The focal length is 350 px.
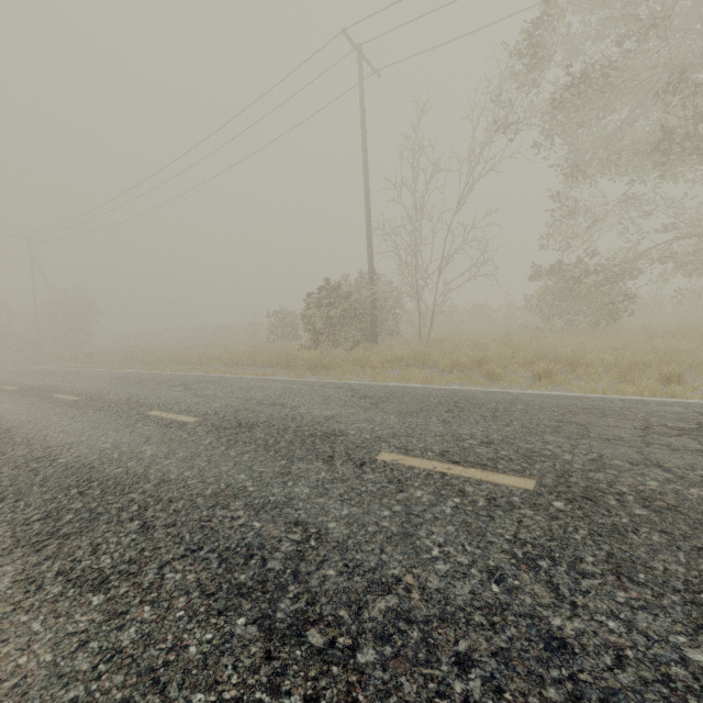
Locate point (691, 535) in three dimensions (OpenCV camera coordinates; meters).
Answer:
(2.12, 1.15, 2.19)

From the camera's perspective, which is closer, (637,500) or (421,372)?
(637,500)

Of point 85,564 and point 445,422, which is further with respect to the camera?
point 445,422

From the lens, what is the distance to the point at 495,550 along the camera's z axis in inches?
87.7

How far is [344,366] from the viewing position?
10.7 meters

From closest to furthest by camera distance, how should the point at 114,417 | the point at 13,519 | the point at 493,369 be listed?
1. the point at 13,519
2. the point at 114,417
3. the point at 493,369

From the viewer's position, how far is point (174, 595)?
2145 millimetres

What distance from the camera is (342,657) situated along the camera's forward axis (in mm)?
1663

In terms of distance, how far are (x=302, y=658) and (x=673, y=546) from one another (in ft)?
7.35

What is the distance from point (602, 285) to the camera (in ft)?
38.0

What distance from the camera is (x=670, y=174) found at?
29.2ft

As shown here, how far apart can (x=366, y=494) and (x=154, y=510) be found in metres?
1.90

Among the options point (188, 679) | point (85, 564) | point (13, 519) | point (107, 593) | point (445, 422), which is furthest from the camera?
point (445, 422)

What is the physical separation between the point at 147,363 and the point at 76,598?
713 inches

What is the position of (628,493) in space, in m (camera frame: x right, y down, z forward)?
(2.12, 1.09, 2.69)

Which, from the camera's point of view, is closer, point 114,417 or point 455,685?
point 455,685

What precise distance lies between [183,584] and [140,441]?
3.42 m

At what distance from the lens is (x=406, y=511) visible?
273cm

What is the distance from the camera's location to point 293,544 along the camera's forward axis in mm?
2482

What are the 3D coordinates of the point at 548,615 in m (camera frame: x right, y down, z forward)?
(0.98, 1.32, 1.75)

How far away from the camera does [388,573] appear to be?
212 centimetres

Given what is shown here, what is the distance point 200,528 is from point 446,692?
6.77 ft
